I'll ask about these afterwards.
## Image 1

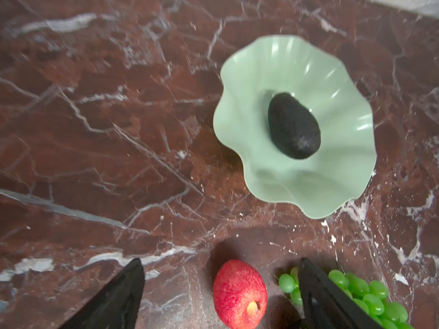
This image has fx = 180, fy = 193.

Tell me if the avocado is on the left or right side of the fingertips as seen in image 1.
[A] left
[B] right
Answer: [B] right
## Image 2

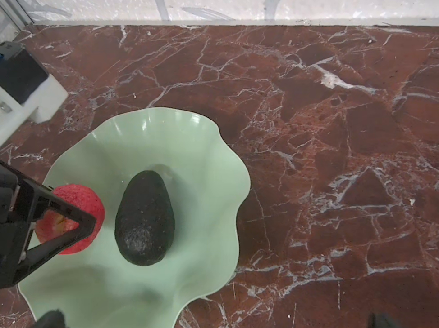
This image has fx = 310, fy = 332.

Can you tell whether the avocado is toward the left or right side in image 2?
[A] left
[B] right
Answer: [A] left
